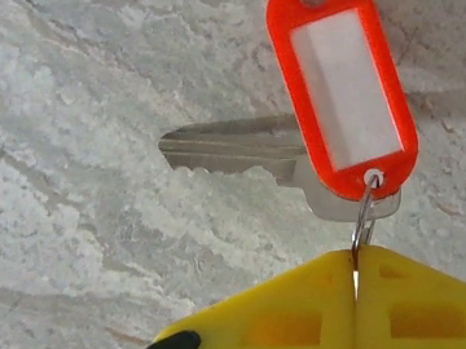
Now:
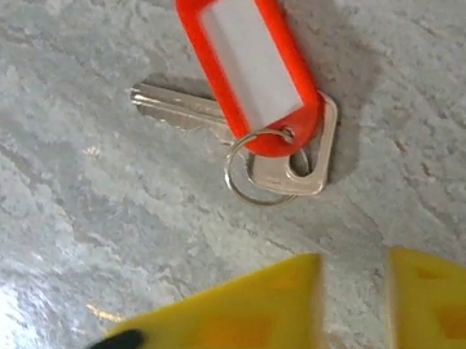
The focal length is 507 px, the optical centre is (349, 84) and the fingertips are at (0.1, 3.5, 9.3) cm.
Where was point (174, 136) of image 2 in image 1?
[265, 189]
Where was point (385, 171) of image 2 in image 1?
out of view
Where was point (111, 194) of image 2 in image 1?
[167, 229]
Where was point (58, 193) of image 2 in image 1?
[90, 218]
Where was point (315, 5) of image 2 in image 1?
[455, 107]
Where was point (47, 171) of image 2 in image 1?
[78, 193]
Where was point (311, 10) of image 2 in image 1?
[450, 111]
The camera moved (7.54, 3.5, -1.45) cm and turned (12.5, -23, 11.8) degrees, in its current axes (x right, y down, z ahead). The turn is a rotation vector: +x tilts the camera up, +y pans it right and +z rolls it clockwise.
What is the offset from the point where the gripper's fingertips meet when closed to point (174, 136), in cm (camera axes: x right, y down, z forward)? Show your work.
Same point in image 1: (265, 189)
Lens distortion: small
Corrected for the turn = (265, 189) rotated by (-12.5, 23, -11.8) degrees = (511, 311)
Parallax in x = 511 - 174 = 337 px
Pixels from centre = 511 - 349 = 162 px
Depth = (focal length * move right - pixels from centre * move ahead) / parallax = (507 * 7.54 - 162 * (-1.45)) / 337 = (3822.78 - (-234.9)) / 337 = 4057.68 / 337 = 12.0 cm
Right of the camera = (x - centre x) * depth / focal length = (174 - 349) * 12.0 / 507 = -4.1 cm
Down from the camera = (y - centre y) * depth / focal length = (136 - 84) * 12.0 / 507 = 1.2 cm
Offset = (right, down, depth) - fingertips = (-4.1, 1.2, 12.0) - (0.1, 3.5, 9.3) = (-4.2, -2.3, 2.7) cm
Between the fingers? no
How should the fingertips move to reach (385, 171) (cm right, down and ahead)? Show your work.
Same point in image 1: out of view, so can't triangulate
Estimated depth ~ 10.5 cm
Right of the camera = (x - centre x) * depth / focal length = (385 - 349) * 10.5 / 507 = 0.7 cm
Down from the camera = (y - centre y) * depth / focal length = (171 - 84) * 10.5 / 507 = 1.8 cm
Offset = (right, down, depth) - fingertips = (0.7, 1.8, 10.5) - (0.1, 3.5, 9.3) = (0.6, -1.7, 1.2) cm
Between the fingers? no
